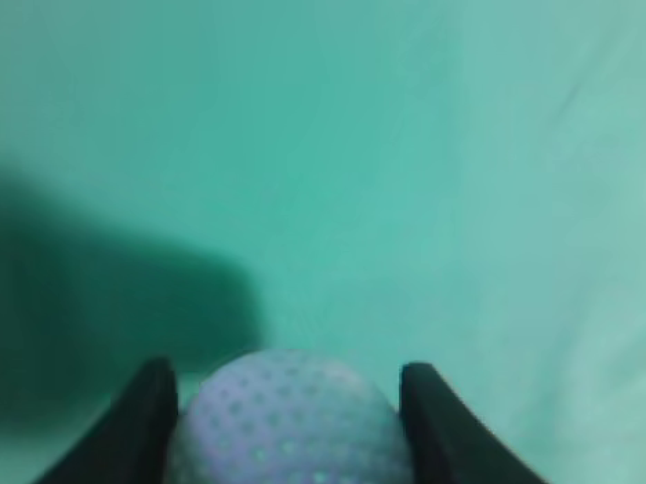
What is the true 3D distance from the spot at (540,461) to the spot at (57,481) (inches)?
5 in

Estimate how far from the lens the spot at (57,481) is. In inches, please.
3 in

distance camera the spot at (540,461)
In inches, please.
7 in

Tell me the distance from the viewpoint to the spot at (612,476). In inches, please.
7 in

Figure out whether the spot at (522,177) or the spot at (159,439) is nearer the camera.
the spot at (159,439)

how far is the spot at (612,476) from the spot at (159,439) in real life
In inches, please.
5 in

